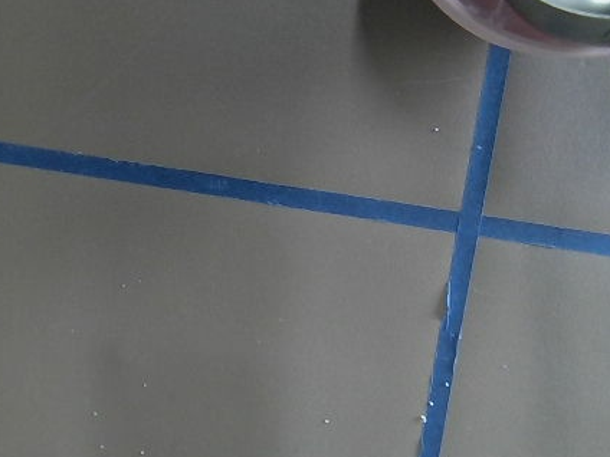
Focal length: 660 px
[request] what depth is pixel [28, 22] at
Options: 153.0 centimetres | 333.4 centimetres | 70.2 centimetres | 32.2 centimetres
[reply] 32.2 centimetres
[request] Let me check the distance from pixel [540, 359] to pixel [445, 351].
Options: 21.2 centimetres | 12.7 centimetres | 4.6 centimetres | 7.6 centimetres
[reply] 4.6 centimetres
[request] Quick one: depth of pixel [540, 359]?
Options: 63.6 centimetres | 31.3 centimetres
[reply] 31.3 centimetres
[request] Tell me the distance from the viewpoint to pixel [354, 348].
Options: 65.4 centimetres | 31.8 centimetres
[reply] 31.8 centimetres
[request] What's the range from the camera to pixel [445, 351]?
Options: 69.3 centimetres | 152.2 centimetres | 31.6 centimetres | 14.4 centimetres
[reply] 31.6 centimetres
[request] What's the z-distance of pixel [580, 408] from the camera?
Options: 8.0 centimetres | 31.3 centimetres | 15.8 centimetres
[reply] 31.3 centimetres
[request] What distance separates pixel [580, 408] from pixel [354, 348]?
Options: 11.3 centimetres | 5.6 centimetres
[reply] 11.3 centimetres
